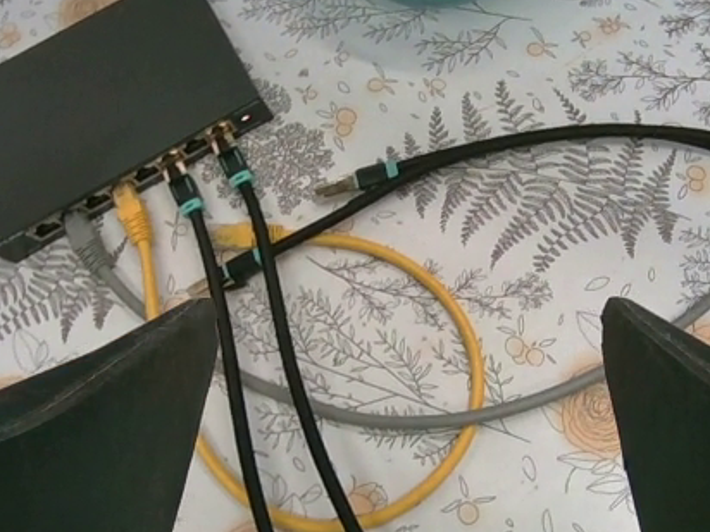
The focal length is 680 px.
Am I right that point (121, 102) is closer to the camera than point (131, 527), or not? Write 1 for yes and 0 for no. -> 0
How far apart, point to point, are point (492, 348) and point (653, 222)? Give it in inches. -> Roughly 3.9 in.
depth from camera for point (598, 245)
Give it in inches. -> Its depth is about 12.6 in.
